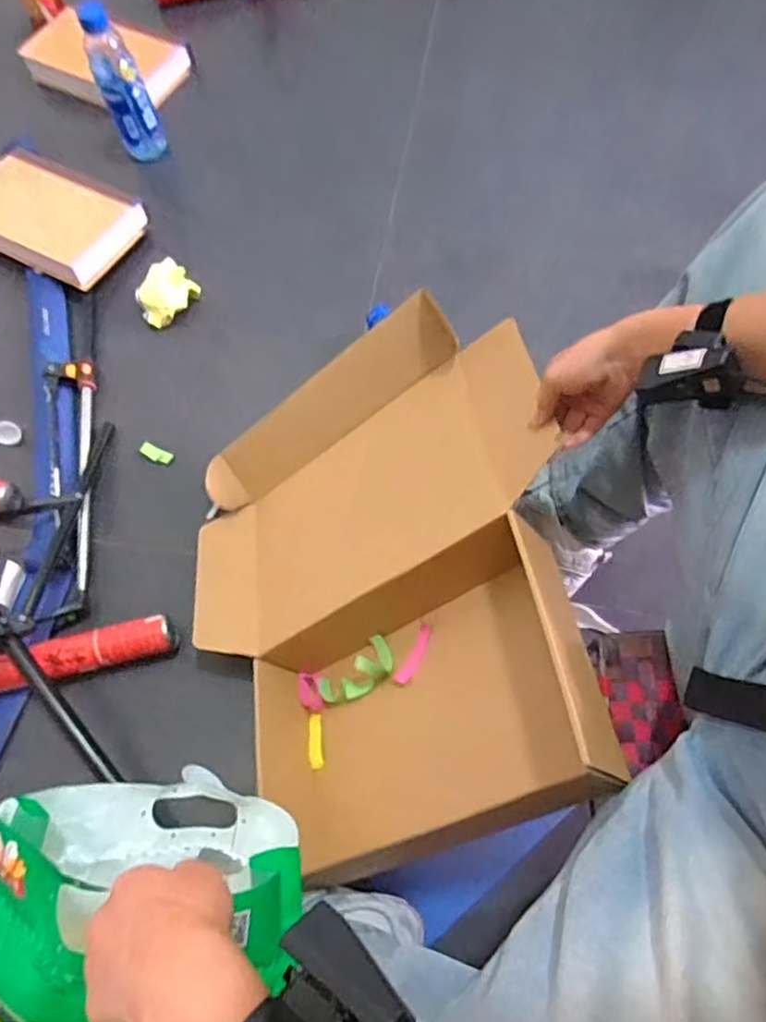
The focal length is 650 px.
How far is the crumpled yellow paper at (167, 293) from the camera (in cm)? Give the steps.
Endpoints: (141, 315), (188, 271)
Real size ≈ 9.9 cm
Apparent size = sqrt((188 - 141)^2 + (315 - 271)^2) = 64 px
Depth = focal length * real size / apparent size = 650 * 9.9 / 64 = 100.5 cm
